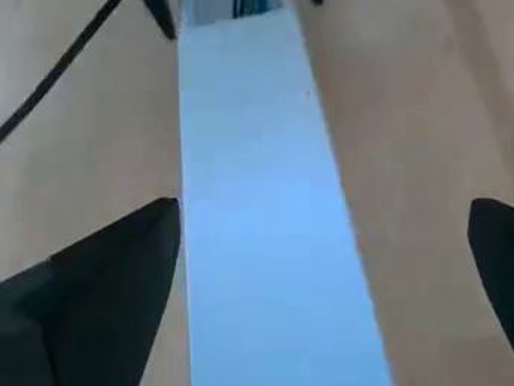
Input: How far does the ziptie near (79, 48) sit from the gripper fingertips? Use a full sentence.
Output: Measured at the fingertips, my distance to the ziptie near (79, 48) is 222 mm.
Input: Question for the scene: gripper goes 20 mm ahead in its facing direction — is the lid near (258, 176) still beyond it? True or false?
Output: true
Input: pointing line of jaws within 8 mm of the lid near (258, 176)
True or false?
Output: false
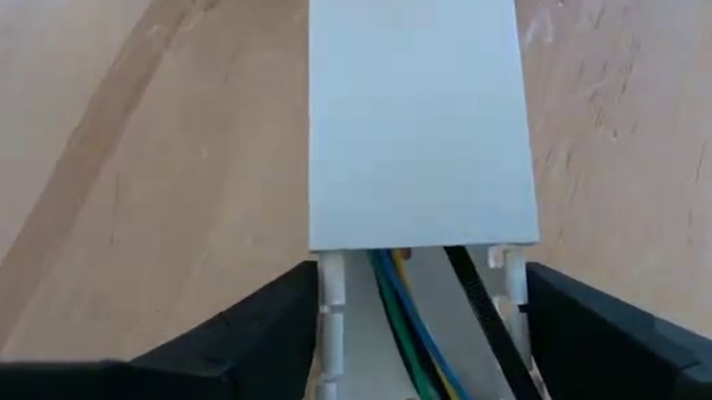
Input: How far does the flat cover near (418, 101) sit from the gripper fingertips? Use a full sentence.
Output: Measured at the fingertips, my distance to the flat cover is 46 mm.
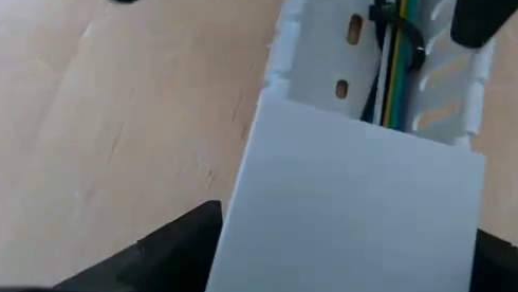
Input: How far does the black ziptie near (395, 24) sit from the gripper fingertips? Use a full sentence.
Output: Measured at the fingertips, my distance to the black ziptie near (395, 24) is 78 mm.
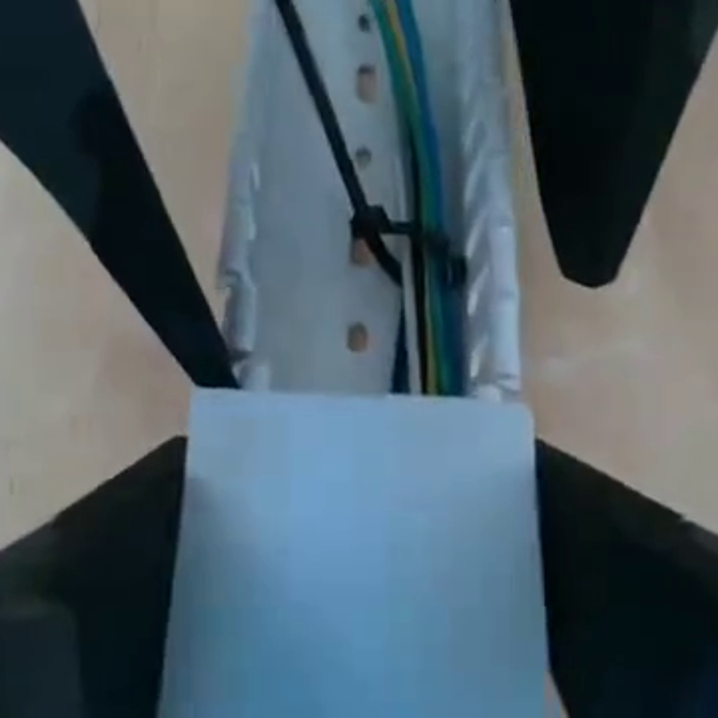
Input: How far does the black ziptie near (373, 226) sit from the gripper fingertips? Use a full sentence.
Output: Measured at the fingertips, my distance to the black ziptie near (373, 226) is 72 mm.
